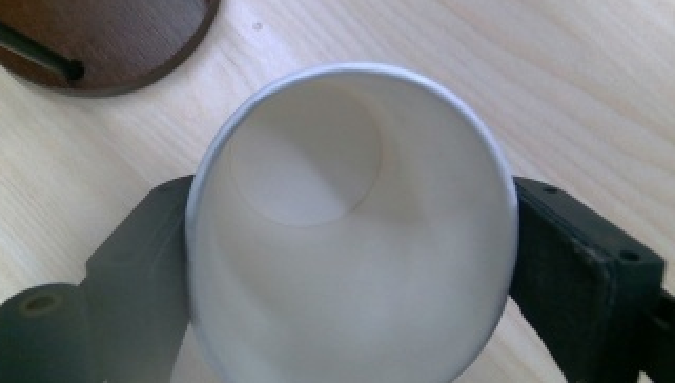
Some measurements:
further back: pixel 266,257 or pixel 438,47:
pixel 438,47
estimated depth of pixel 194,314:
3 in
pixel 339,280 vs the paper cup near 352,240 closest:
pixel 339,280
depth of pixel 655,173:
8 in
